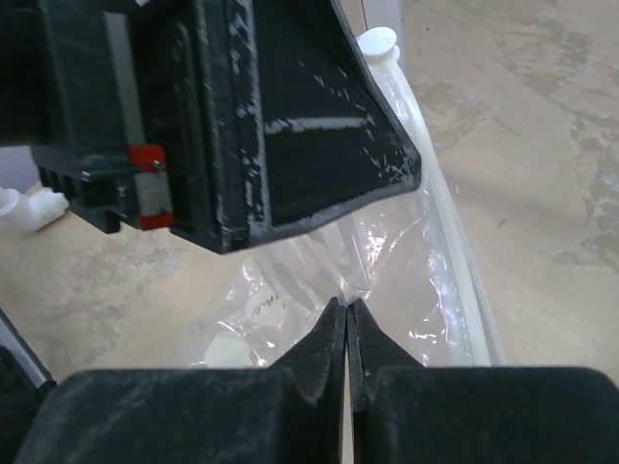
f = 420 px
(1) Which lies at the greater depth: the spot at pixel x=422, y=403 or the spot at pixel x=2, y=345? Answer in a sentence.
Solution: Of the spot at pixel x=422, y=403 and the spot at pixel x=2, y=345, the one sitting further away is the spot at pixel x=2, y=345.
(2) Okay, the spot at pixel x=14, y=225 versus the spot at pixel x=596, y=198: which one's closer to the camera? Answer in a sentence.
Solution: Comparing the spot at pixel x=14, y=225 and the spot at pixel x=596, y=198, the smaller distance from the camera belongs to the spot at pixel x=596, y=198.
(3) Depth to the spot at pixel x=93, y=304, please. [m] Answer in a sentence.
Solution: From the viewpoint of this photo, the spot at pixel x=93, y=304 is 0.445 m away.
